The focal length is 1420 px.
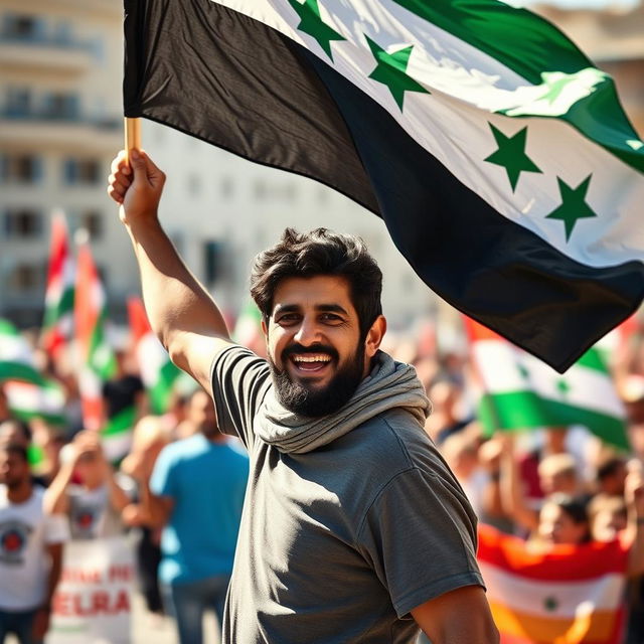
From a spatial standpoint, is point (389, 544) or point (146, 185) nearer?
point (389, 544)

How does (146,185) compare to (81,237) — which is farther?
(81,237)

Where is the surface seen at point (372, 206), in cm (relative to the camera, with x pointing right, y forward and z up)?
(14, 400, 32)

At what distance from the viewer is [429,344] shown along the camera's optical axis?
23.7m

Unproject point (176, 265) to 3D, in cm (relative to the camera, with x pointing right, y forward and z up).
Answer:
(-41, 405, 16)

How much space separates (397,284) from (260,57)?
2780 inches

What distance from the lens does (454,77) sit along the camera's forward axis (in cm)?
391

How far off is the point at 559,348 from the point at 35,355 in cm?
1619

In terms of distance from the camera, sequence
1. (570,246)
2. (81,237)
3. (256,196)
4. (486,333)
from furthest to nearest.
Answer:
(256,196) > (81,237) > (486,333) > (570,246)

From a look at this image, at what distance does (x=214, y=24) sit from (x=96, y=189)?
63212 mm

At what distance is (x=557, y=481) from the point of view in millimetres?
8383

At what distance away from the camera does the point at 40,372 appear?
15141 millimetres

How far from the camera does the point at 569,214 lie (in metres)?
3.72

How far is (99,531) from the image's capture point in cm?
886

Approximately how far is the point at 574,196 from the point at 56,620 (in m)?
5.90

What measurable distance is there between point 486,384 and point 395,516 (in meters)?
6.83

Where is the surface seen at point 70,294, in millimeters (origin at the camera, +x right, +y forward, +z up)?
(-2938, 16594, 324)

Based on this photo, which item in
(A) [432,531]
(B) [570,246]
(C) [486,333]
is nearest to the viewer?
(A) [432,531]

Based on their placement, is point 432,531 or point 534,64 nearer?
point 432,531

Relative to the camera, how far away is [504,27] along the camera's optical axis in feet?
13.5

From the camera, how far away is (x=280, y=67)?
4.13 m

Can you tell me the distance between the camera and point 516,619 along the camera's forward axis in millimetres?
7309

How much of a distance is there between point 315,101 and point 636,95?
66.9m
